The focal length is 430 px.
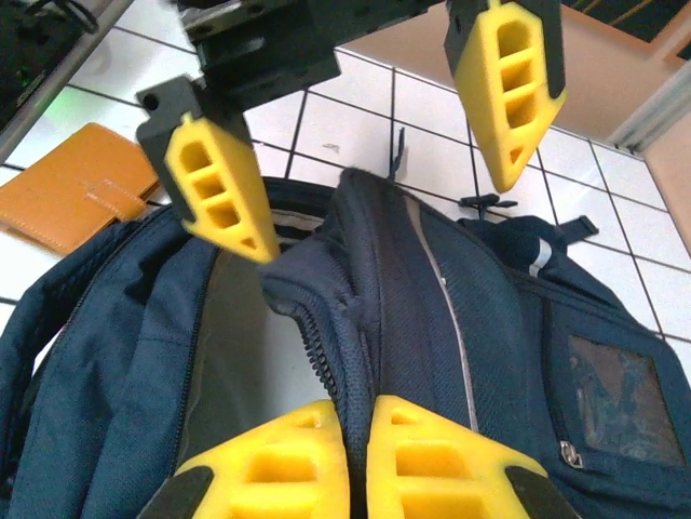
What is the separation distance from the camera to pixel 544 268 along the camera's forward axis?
0.352 m

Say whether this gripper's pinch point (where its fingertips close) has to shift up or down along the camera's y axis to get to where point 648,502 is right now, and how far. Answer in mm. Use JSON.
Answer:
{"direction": "down", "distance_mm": 112}

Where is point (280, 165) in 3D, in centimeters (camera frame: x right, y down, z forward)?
(-5.9, -8.9, 38.7)

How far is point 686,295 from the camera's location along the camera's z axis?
0.476 metres

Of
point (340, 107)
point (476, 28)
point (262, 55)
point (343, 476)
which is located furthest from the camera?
point (340, 107)

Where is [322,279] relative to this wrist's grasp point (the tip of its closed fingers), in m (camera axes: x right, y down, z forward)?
(-0.008, -0.031, 0.013)

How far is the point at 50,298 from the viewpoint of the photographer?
19.8 cm

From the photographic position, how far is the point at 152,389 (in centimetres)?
17.7

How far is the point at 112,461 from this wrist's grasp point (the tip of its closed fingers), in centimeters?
11.8

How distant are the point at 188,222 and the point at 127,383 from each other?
73 mm

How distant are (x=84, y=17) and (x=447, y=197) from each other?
381 millimetres

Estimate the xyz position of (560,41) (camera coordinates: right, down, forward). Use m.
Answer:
(0.072, -0.074, 0.140)

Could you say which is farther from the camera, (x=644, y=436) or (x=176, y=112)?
(x=644, y=436)

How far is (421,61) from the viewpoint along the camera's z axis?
0.569 m

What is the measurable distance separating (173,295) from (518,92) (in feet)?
0.566

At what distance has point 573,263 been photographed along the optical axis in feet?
1.203

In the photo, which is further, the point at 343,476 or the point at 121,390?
the point at 121,390

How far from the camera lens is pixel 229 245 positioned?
0.556 ft

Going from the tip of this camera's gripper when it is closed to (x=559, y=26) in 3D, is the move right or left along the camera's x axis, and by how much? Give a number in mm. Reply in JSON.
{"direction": "right", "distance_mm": 68}

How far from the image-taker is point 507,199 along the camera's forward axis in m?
0.468

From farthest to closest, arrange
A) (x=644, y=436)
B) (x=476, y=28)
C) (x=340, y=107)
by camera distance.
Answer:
(x=340, y=107), (x=644, y=436), (x=476, y=28)

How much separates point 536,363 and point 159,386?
0.762 ft

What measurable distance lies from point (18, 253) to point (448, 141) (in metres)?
0.418

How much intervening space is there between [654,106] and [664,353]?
47.2 cm

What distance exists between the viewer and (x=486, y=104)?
153 millimetres

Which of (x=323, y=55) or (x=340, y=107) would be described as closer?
(x=323, y=55)

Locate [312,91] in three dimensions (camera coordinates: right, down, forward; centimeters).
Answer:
(-3.5, -18.8, 46.2)
